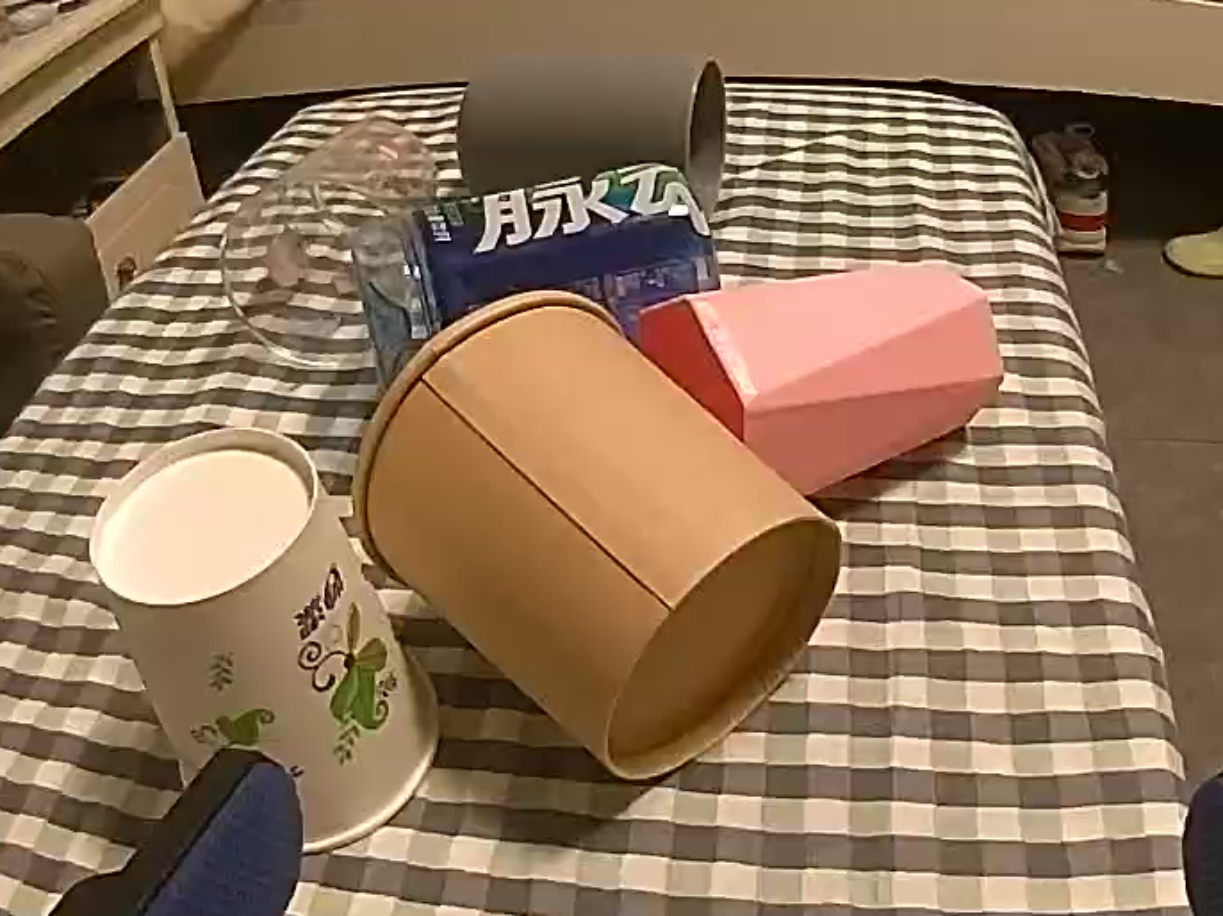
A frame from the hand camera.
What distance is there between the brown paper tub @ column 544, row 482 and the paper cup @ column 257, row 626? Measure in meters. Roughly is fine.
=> 0.07 meters
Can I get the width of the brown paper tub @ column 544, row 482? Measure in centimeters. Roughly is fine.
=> 7 centimeters
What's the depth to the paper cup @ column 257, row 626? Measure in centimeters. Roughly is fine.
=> 20 centimeters
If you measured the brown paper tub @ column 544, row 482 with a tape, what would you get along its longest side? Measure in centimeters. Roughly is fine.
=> 12 centimeters
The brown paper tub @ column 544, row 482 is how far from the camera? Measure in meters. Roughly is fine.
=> 0.23 meters
